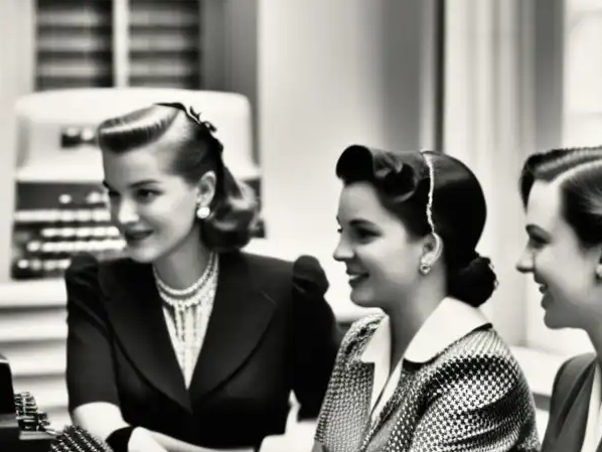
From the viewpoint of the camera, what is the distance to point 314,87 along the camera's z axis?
517 cm

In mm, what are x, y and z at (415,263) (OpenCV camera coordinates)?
(194, 63, 2742)

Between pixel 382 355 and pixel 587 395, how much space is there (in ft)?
1.65

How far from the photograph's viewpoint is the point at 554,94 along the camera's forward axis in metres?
4.64

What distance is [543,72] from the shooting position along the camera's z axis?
469 cm

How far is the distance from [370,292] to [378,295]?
13 mm

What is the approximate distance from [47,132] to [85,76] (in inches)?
15.2

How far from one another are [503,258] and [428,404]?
6.98ft

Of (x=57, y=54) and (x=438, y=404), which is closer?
(x=438, y=404)

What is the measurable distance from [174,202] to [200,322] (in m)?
0.26

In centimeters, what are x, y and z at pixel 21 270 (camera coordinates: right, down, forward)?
(-85, 14, 491)

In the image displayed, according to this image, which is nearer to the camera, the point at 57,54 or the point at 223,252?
the point at 223,252

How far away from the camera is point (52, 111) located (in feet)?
16.1

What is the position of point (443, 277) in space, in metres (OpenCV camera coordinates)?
(0.25, 0.09, 2.77)

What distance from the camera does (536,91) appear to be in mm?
4721

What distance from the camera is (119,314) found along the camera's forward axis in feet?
10.6

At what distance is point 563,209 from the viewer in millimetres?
2350

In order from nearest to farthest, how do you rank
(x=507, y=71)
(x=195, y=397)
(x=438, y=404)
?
1. (x=438, y=404)
2. (x=195, y=397)
3. (x=507, y=71)

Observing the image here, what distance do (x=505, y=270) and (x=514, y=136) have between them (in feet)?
1.29

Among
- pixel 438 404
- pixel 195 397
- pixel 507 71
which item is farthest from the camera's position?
pixel 507 71

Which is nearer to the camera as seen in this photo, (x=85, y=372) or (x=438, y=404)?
(x=438, y=404)

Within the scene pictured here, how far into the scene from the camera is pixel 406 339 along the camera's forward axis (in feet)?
9.11

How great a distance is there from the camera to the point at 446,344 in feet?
8.72
